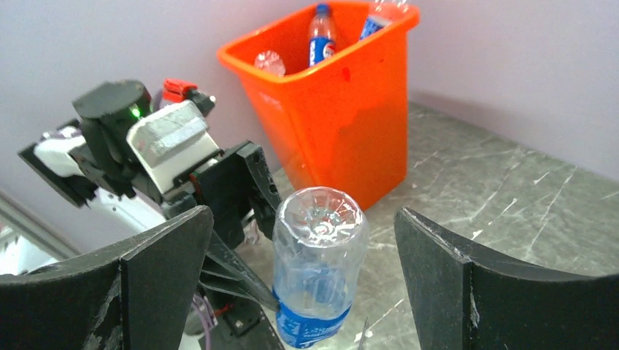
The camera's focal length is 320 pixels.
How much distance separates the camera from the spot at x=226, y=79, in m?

~0.74 m

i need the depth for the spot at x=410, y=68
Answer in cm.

~97 cm

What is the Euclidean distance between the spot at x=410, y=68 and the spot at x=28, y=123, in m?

~0.94 m

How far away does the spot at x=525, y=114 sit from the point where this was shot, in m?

~0.73 m

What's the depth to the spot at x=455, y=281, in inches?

~3 in

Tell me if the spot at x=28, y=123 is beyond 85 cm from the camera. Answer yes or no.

no

